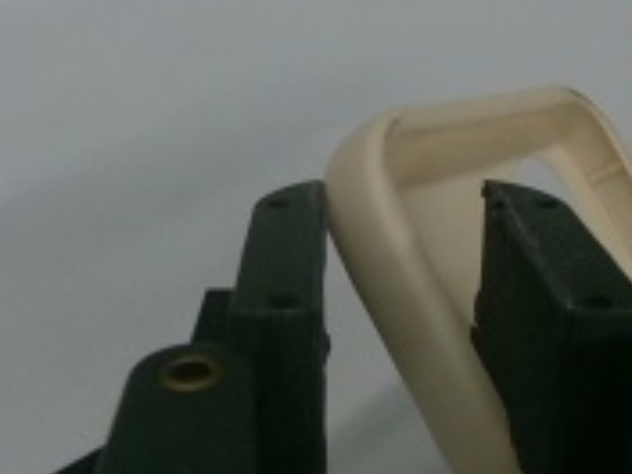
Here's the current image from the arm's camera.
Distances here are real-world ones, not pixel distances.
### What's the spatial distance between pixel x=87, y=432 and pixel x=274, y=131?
0.105 m

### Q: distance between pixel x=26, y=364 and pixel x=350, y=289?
0.090 m

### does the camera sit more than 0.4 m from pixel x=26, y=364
nope

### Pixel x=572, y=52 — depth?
0.282 m

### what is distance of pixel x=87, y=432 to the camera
0.203 m

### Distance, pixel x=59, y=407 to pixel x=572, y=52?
0.210 m

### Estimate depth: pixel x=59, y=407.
0.204 m

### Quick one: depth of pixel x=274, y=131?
0.248 m

